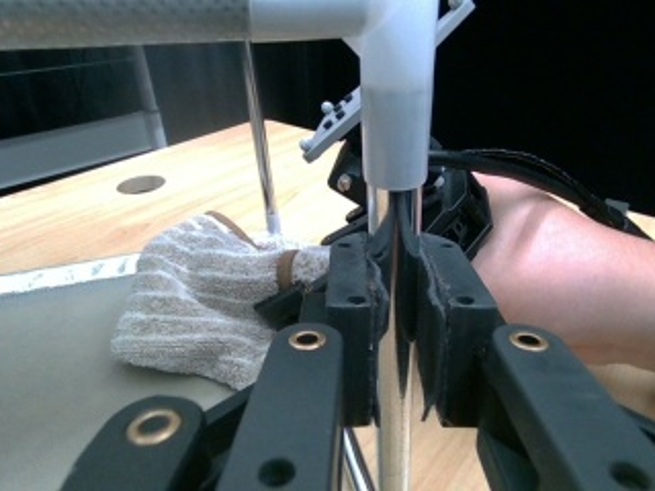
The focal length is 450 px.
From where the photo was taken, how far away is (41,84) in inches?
62.95

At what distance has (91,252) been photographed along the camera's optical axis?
1.239 feet

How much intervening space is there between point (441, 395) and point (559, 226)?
15.1cm

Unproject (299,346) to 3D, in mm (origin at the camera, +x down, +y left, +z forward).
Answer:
(16, 4, 71)

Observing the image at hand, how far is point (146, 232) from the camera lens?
1.324 ft

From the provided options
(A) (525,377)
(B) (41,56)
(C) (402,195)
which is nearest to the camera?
(A) (525,377)

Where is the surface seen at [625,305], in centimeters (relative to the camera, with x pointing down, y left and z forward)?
(2.7, -13.1, 18.8)

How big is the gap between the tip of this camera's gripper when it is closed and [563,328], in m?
0.126

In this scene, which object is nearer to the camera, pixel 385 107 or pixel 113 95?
pixel 385 107

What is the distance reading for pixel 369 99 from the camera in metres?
0.080

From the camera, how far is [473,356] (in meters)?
0.077

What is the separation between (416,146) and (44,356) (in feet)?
0.923

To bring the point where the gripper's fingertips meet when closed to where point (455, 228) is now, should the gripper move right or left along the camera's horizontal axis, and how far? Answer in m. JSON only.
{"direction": "right", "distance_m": 0.043}

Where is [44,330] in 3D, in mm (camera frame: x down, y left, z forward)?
(55, 183, 295)

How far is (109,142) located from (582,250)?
5.723ft

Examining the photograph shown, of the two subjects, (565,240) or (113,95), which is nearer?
(565,240)

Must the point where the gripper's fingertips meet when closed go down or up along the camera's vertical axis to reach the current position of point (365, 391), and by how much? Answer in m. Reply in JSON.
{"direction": "down", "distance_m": 0.019}

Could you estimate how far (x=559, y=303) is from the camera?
0.192 m

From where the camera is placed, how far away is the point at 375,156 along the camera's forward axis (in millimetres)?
86

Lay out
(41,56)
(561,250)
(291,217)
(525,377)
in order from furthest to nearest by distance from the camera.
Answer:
1. (41,56)
2. (291,217)
3. (561,250)
4. (525,377)

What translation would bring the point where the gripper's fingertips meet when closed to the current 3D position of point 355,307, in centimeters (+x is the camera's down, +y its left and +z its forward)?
(0.3, 1.0, -3.5)

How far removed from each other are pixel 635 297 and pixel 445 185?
0.318ft

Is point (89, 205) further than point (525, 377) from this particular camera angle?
Yes

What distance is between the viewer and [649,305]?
18.7cm

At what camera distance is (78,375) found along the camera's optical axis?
0.857 feet

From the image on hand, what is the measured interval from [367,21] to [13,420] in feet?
0.880

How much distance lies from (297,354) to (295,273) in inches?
7.00
